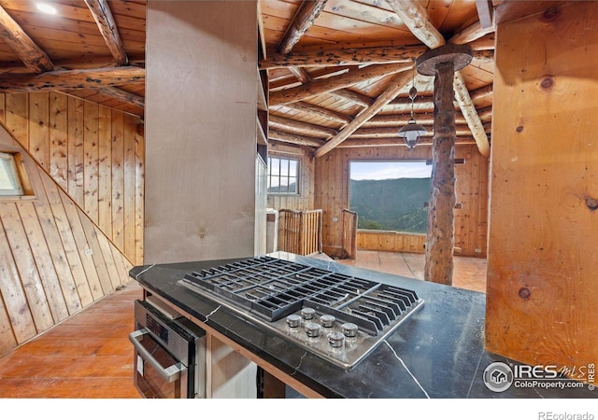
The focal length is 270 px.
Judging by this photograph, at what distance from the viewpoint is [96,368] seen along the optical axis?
194cm

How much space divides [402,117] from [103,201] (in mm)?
4998

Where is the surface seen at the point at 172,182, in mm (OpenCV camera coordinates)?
(-752, -164, 1617)

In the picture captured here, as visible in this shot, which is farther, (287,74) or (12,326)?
(287,74)

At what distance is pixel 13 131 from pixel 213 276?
3.28 m

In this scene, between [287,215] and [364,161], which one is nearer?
[287,215]

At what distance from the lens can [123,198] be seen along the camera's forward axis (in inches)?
158

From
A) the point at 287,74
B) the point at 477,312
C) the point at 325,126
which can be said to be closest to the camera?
the point at 477,312

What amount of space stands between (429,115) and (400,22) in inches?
121

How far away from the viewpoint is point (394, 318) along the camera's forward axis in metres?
0.81

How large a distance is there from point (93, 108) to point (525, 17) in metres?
4.46

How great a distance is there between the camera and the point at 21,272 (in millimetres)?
2340

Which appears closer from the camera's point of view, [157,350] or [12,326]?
[157,350]

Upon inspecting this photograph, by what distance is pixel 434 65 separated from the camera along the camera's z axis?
8.14 ft

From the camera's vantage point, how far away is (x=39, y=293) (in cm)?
242

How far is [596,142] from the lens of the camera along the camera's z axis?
55cm

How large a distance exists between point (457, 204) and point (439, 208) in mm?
524

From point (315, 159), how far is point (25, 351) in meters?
5.97

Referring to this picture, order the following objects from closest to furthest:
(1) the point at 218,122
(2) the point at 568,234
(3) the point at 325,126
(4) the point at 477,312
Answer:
(2) the point at 568,234 → (4) the point at 477,312 → (1) the point at 218,122 → (3) the point at 325,126

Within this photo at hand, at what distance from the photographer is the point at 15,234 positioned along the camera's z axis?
7.89 ft

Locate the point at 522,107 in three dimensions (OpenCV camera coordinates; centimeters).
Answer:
(52, -24, 63)

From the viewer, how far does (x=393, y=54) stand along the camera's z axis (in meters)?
2.39

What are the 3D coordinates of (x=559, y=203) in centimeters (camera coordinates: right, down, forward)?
(57, -1, 59)
